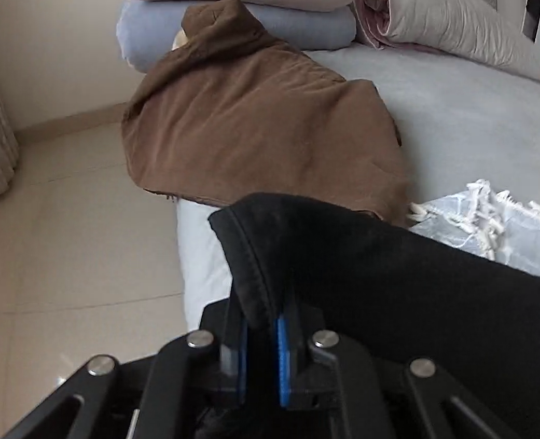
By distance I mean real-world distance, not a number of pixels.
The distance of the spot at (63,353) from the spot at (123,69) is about 1.125 meters.
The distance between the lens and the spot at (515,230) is 0.340 meters.
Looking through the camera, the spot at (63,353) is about 0.639 meters away.
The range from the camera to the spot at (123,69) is 1.170 meters.
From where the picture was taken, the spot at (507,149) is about 0.497 meters away.
